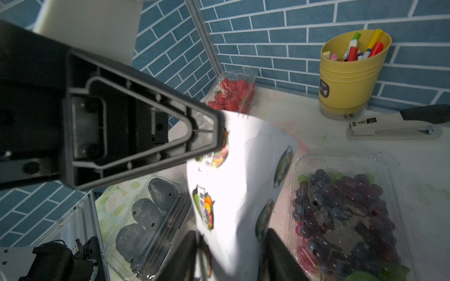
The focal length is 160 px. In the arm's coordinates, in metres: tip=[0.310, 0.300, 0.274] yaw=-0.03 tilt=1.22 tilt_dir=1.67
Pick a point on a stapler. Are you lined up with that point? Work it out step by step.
Stapler: pixel (394, 126)
Spot straight below the gripper: (228, 235)
Offset right in the image ~ 0.285 m
Offset up in the image ~ 0.221 m
Image right, in the arm's axes = (cos(yaw), sin(yaw)) = (cos(-0.03), sin(-0.03)) = (1.000, -0.030)
Image up, in the arm's axes = (-sin(yaw), cos(yaw)) = (0.030, 1.000)
Move = offset right * image right + offset up * image up = 0.285 * (1.000, -0.030) + 0.221 * (0.030, 1.000) = (0.292, 0.212) m
Target = tip + move = (0.310, 0.300) + (0.292, 0.212) = (0.602, 0.512) m
Length of the move = sqrt(0.292**2 + 0.212**2) = 0.361 m
Lined up (within 0.02 m)? 0.361 >= 0.02, so no
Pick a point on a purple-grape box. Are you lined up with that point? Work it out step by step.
Purple-grape box: pixel (346, 206)
Spot straight below the gripper: (228, 235)
Offset right in the image ~ 0.124 m
Offset up in the image ~ 0.071 m
Image right, in the arm's axes = (cos(yaw), sin(yaw)) = (cos(-0.03), sin(-0.03)) = (1.000, -0.030)
Image up, in the arm's axes = (-sin(yaw), cos(yaw)) = (0.030, 1.000)
Move = offset right * image right + offset up * image up = 0.124 * (1.000, -0.030) + 0.071 * (0.030, 1.000) = (0.126, 0.067) m
Target = tip + move = (0.310, 0.300) + (0.126, 0.067) = (0.436, 0.367) m
Length of the move = sqrt(0.126**2 + 0.067**2) = 0.143 m
Lined up (within 0.02 m)? 0.143 >= 0.02, so no
